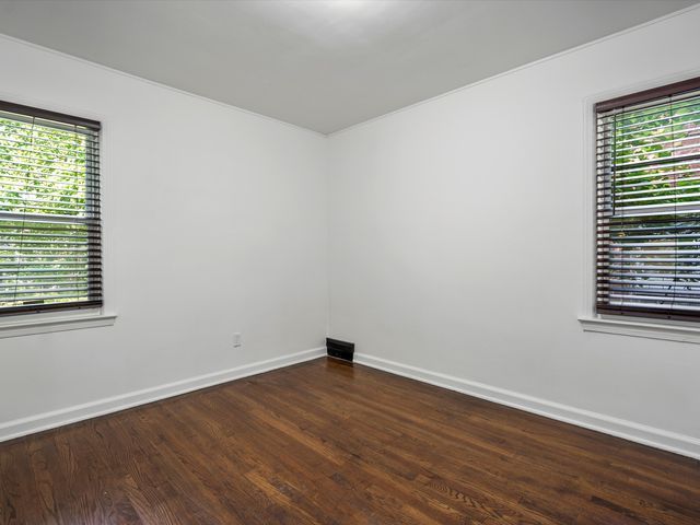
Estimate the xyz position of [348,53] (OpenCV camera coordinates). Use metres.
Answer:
(-0.01, -1.50, 2.67)

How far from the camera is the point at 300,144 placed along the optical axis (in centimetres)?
423

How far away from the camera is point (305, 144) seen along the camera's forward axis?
4.29 metres

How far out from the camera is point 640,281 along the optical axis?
241 centimetres

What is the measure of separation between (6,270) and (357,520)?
8.80 feet

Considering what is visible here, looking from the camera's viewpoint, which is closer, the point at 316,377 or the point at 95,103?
the point at 95,103

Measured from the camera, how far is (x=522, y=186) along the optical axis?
291 centimetres

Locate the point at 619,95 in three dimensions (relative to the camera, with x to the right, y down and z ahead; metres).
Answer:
(1.77, -1.09, 2.45)

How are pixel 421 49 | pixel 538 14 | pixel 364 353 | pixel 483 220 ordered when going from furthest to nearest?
pixel 364 353, pixel 483 220, pixel 421 49, pixel 538 14

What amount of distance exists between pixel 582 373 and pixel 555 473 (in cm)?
83

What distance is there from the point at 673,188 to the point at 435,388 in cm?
226

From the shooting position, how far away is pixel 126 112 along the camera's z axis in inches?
117

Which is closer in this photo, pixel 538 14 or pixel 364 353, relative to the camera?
pixel 538 14

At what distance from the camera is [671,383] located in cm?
229

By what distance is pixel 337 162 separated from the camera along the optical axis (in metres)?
4.41

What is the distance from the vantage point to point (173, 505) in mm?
1825

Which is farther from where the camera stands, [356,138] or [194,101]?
[356,138]

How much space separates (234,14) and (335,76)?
3.16 feet

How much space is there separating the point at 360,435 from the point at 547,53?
2.99 meters

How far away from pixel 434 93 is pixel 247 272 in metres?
2.44

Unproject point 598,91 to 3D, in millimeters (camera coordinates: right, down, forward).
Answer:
(1684, -1158, 2531)

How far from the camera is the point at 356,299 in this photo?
421 centimetres

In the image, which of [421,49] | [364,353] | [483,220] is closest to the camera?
[421,49]
